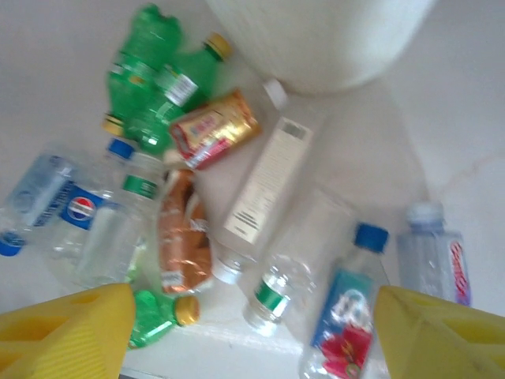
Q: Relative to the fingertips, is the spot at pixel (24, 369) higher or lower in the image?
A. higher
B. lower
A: B
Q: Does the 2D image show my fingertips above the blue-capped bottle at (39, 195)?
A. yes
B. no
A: B
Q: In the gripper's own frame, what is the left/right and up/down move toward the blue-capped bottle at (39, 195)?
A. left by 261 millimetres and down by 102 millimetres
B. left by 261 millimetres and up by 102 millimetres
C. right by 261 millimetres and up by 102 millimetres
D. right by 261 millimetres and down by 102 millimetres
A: A
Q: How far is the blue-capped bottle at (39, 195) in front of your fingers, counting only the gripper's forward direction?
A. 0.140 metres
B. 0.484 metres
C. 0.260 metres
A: C
